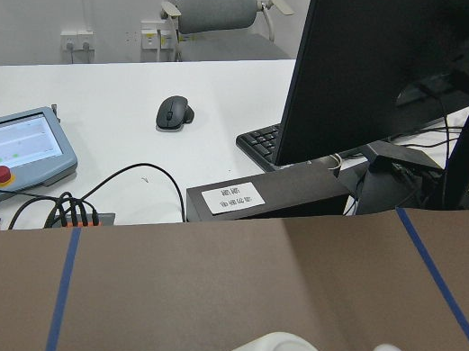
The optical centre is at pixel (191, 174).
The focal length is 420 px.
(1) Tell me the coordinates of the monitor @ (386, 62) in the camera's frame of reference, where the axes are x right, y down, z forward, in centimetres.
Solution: 23.1, -13.2, 49.1
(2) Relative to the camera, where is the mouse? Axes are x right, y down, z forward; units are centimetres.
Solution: -3.3, -12.5, 85.1
